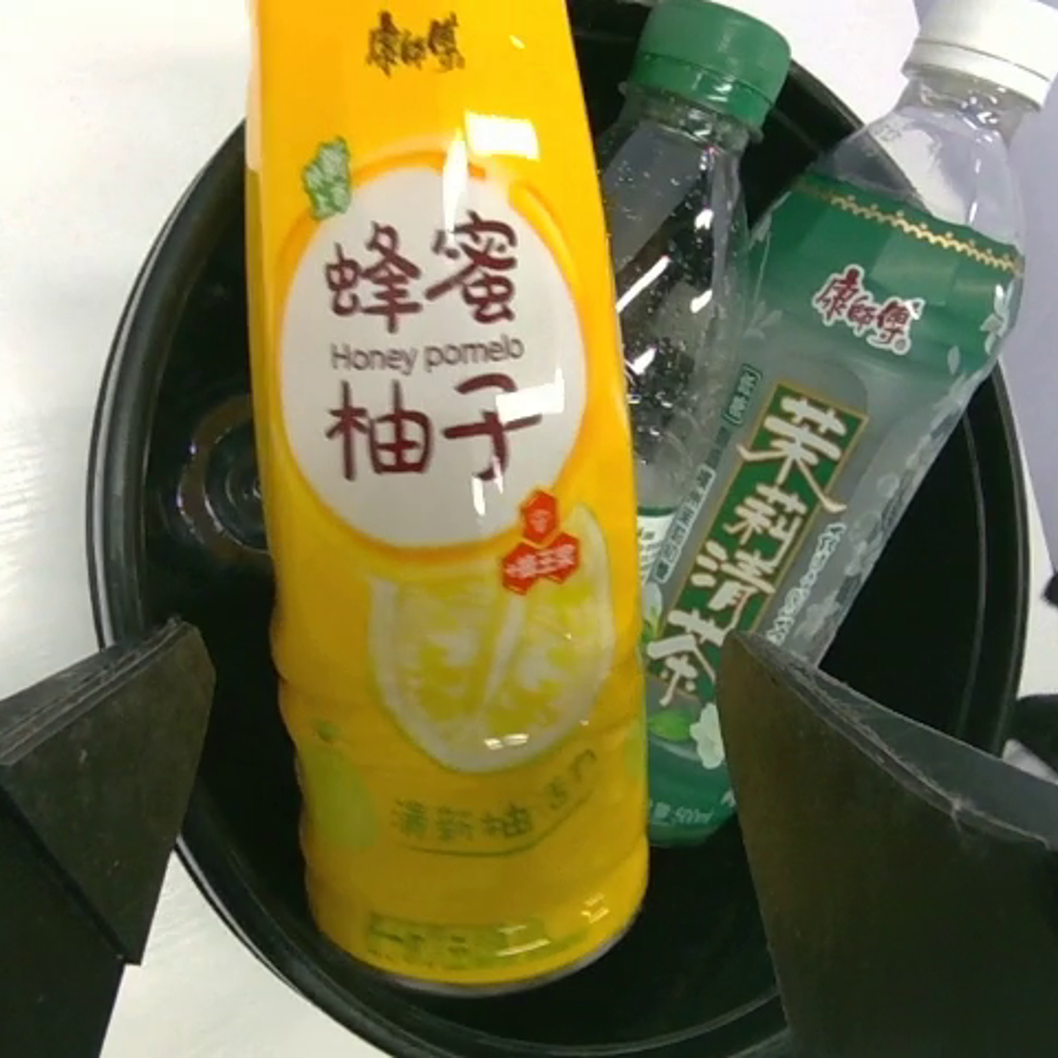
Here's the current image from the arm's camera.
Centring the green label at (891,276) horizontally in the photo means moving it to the left.
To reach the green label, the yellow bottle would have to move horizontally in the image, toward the right.
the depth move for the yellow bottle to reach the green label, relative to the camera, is farther
